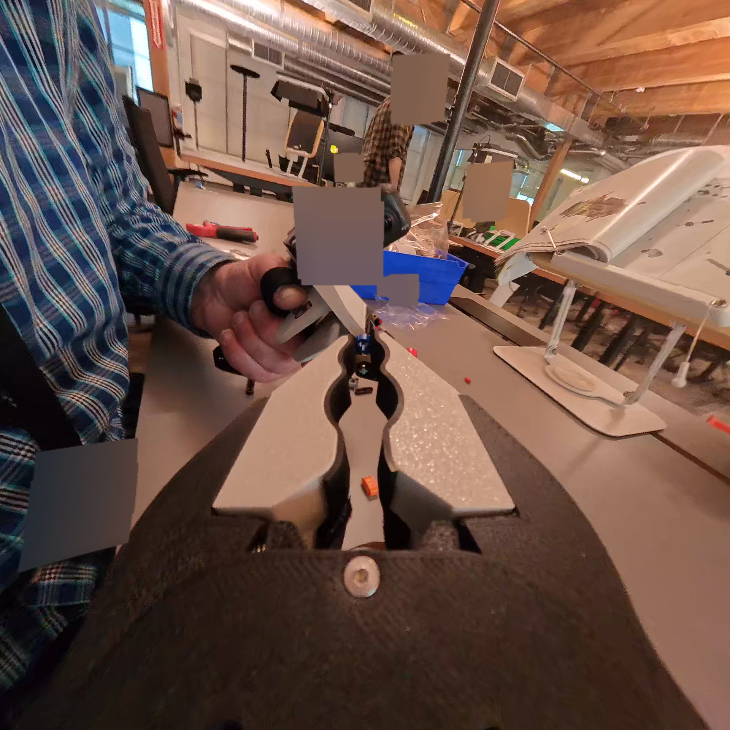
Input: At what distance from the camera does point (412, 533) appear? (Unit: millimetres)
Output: 216 millimetres
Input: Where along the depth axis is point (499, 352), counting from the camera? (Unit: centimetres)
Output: 53.5 centimetres
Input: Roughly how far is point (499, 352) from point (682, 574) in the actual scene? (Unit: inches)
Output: 13.8 inches
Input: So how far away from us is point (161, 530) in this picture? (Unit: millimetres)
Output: 59 millimetres
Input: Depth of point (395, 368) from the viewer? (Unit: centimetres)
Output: 10.7 centimetres
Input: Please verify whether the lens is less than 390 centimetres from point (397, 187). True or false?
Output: true
